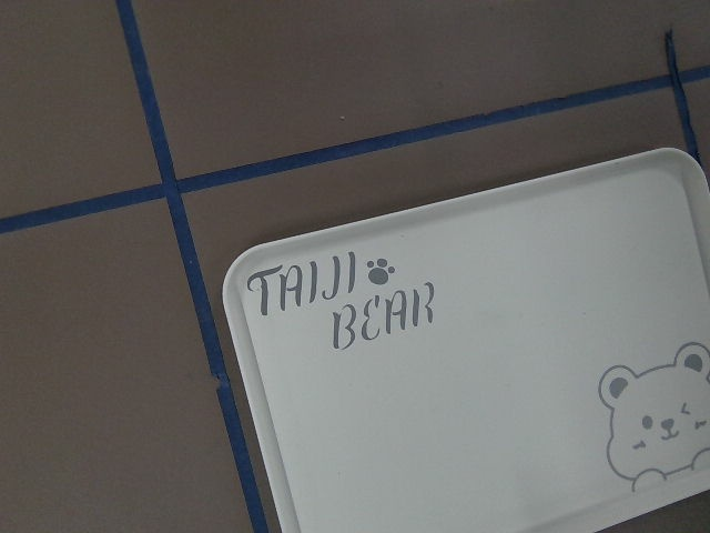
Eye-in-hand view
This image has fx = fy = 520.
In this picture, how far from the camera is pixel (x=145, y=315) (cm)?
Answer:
35 cm
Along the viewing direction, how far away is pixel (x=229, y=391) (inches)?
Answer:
14 in
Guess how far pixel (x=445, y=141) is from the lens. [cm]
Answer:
38 cm
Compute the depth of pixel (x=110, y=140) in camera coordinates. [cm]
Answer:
35 cm
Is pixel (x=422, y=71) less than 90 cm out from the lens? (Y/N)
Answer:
Y
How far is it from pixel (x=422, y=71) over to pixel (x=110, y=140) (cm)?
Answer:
22 cm
